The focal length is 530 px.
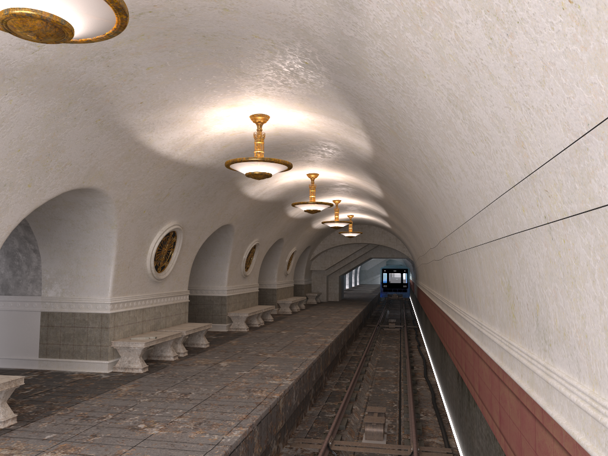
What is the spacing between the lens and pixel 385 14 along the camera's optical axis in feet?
10.2

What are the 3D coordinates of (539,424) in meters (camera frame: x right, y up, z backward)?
(1.39, -1.16, -3.11)

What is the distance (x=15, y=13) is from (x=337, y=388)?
427 inches

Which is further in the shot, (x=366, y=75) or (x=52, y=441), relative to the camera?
(x=52, y=441)

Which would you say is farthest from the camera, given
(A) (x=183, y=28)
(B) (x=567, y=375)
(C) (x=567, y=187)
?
(A) (x=183, y=28)

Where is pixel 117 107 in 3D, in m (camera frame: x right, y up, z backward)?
(-2.25, 1.45, -6.36)

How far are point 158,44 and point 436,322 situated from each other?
9.32 metres

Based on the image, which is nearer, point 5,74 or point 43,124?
point 5,74

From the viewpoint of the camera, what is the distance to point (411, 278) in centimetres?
3865

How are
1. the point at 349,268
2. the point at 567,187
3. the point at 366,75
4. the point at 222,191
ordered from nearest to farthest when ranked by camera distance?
1. the point at 567,187
2. the point at 366,75
3. the point at 222,191
4. the point at 349,268

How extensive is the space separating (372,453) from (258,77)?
5.92 meters

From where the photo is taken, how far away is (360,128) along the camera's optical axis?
22.7 ft

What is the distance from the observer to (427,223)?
9027 millimetres

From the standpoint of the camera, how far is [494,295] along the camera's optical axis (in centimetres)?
440

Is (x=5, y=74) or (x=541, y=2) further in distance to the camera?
(x=5, y=74)

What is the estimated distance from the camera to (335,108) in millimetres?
6559

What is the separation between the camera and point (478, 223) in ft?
14.3

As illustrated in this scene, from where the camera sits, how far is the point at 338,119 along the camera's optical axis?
7070mm

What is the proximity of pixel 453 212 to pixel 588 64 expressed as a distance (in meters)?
4.08

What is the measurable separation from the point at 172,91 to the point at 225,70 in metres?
0.83

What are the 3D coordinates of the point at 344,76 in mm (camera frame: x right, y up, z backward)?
(387, 1464, -5080)

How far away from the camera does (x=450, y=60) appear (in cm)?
278

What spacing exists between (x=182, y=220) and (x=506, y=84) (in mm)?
9074
